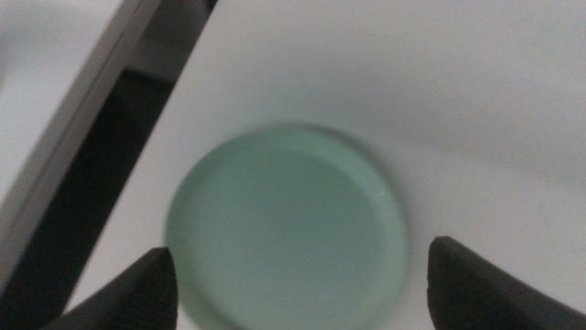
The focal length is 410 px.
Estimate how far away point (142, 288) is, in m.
0.094
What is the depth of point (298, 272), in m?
0.322
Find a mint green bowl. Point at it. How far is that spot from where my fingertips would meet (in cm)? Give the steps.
Where the fingertips would meet: at (306, 273), depth ≈ 11.9 cm
Mint green bowl: at (286, 236), depth ≈ 33.3 cm
Ahead = object depth − fingertip depth = 33.3 − 11.9 = 21.4 cm
Right of the fingertips ≈ -0.9 cm
Down from the fingertips ≈ 2.7 cm
Total distance = √(ahead² + right² + down²) = √(21.4² + (-0.9)² + 2.7²) = 21.6 cm
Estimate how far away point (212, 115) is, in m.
0.376
